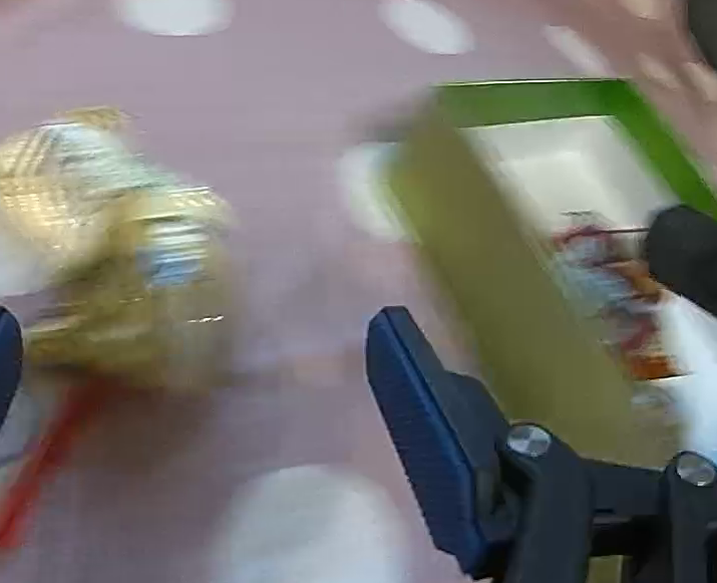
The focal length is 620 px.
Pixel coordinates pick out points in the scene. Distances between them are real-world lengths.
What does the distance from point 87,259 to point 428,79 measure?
29.4 centimetres

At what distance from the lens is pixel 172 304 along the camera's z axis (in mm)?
205

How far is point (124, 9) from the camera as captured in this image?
326 mm

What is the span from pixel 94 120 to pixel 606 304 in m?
0.265

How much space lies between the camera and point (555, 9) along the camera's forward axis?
1.993 ft

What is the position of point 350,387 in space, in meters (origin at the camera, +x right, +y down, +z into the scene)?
(-0.002, 0.042, 0.266)

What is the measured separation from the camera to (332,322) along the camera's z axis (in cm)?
27.8

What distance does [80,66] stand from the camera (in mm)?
290

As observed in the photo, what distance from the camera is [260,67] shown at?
348mm

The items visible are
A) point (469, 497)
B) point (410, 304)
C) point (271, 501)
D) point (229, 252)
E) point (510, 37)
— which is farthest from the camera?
point (510, 37)

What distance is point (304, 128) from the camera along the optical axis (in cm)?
33.7

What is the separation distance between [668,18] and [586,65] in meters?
0.373

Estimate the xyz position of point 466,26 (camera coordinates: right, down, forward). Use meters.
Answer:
(0.100, -0.216, 0.484)

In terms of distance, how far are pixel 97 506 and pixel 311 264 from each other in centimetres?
14.7

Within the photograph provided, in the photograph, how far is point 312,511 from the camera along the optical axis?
0.229 m

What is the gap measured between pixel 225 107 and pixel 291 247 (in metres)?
0.094

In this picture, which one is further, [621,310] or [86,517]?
[621,310]

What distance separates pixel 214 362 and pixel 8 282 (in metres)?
0.090

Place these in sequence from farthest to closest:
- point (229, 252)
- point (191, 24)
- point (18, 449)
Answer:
1. point (191, 24)
2. point (229, 252)
3. point (18, 449)

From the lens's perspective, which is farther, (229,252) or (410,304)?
(410,304)

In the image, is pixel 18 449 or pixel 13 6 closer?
pixel 18 449

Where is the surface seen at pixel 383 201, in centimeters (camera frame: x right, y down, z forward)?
(1.4, -4.8, 33.1)

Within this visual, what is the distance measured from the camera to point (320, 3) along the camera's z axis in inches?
16.28
